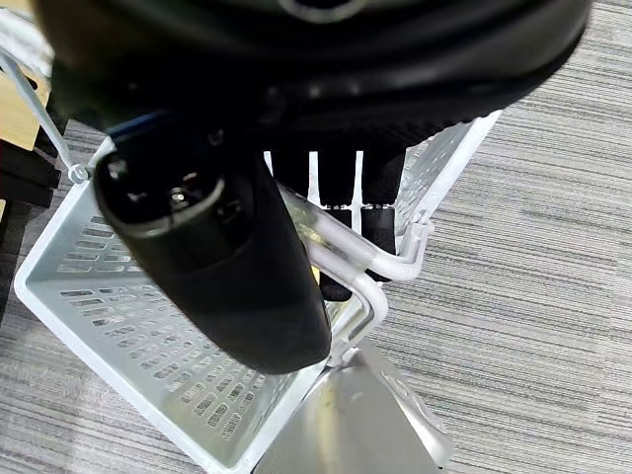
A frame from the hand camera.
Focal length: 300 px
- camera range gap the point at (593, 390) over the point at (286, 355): 42.3cm.
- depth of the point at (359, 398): 19.6cm.
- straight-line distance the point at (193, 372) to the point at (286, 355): 24.9cm.
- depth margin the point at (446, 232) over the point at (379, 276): 45.6cm.
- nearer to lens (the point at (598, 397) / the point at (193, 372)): The point at (193, 372).
